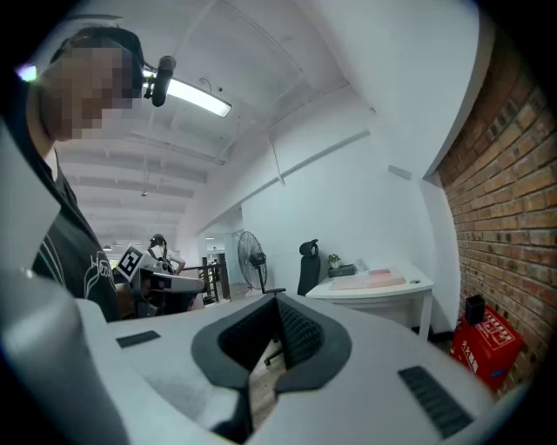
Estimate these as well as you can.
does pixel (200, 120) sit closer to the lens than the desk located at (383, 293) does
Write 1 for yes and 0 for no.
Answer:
0
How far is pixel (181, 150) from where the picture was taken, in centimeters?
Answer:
approx. 209.4 centimeters
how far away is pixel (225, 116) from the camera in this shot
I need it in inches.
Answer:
approx. 54.3 inches
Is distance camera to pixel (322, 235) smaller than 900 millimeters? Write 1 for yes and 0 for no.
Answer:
0
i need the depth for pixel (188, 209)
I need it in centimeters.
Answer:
approx. 481.4 centimeters
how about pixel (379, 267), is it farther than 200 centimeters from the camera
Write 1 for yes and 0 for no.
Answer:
0
